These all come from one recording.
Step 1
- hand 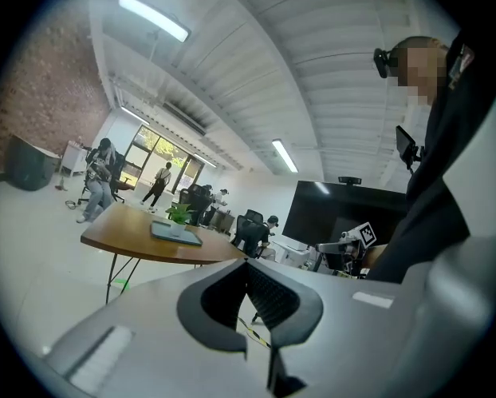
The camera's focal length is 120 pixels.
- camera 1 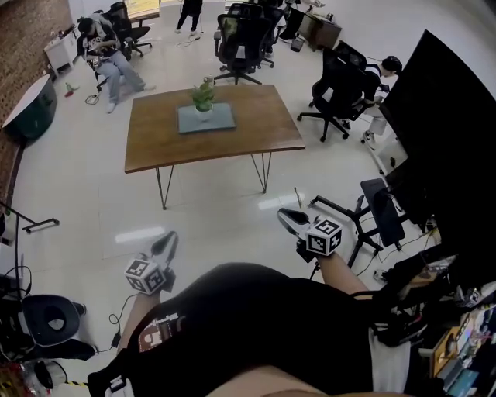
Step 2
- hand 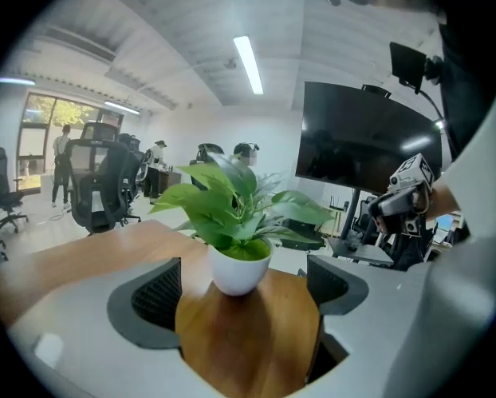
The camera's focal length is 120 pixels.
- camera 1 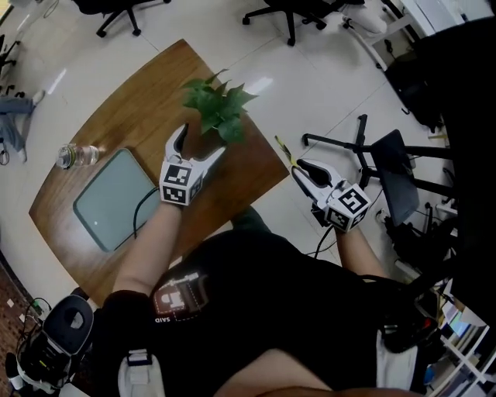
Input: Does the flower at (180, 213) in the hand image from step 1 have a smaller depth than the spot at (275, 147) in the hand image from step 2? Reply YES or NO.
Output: YES
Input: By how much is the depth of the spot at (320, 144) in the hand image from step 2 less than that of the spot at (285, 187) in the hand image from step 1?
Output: 318 centimetres
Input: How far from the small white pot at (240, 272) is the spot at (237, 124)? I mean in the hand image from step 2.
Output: 323 centimetres
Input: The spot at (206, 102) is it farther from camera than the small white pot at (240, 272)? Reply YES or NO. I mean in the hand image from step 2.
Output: YES
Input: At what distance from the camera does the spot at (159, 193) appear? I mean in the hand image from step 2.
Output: 289 centimetres
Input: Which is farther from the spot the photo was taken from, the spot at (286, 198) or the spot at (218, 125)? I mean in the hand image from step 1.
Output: the spot at (286, 198)
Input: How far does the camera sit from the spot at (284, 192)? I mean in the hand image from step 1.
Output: 381 centimetres
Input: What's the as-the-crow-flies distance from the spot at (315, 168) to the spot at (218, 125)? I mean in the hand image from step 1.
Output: 296 centimetres
